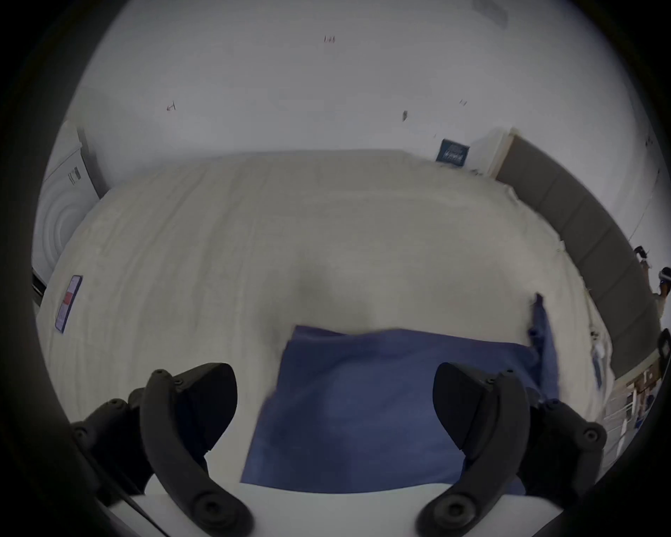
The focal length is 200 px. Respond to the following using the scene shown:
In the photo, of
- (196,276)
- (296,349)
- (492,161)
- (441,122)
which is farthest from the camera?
(492,161)

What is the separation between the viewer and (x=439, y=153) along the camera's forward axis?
30.83 inches

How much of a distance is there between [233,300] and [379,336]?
19.9 cm

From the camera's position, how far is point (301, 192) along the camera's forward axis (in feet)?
1.344

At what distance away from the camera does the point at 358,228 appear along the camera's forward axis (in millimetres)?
355

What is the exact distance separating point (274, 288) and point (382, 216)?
25.2 cm

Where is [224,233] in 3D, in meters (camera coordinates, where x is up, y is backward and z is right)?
(0.063, -0.319, -0.199)

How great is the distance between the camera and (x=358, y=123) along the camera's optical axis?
669 millimetres

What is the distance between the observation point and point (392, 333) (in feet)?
0.794

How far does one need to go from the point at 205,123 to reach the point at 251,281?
2.588 ft

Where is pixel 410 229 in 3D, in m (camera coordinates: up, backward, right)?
(0.078, -0.371, 0.147)

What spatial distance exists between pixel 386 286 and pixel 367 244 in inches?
3.33

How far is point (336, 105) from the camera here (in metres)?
0.602

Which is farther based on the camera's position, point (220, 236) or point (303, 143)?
point (303, 143)

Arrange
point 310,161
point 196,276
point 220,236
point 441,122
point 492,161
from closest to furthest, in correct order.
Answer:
1. point 196,276
2. point 220,236
3. point 310,161
4. point 441,122
5. point 492,161

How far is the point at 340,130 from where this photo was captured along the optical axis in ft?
2.258

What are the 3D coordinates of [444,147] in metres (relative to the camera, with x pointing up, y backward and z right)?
(0.584, -0.757, 0.526)

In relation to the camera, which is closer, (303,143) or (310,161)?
(310,161)

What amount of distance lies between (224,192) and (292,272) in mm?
291

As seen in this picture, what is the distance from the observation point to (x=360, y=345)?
0.228 metres

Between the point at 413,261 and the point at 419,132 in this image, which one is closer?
the point at 413,261

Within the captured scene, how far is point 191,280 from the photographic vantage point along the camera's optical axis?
256 mm

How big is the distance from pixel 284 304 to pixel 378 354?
135 millimetres
